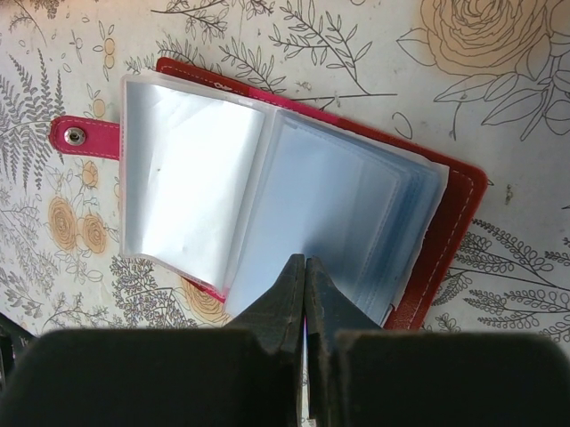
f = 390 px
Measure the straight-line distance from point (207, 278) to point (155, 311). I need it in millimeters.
It comes to 69 millimeters.
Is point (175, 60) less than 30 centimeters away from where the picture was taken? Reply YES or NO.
YES
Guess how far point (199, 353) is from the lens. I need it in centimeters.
Depth: 3.3 centimeters.
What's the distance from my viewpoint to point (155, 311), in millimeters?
236 millimeters from the camera.
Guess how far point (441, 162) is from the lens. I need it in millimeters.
It's 127 millimeters away.
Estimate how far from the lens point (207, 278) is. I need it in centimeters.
I'd estimate 18.7 centimeters.
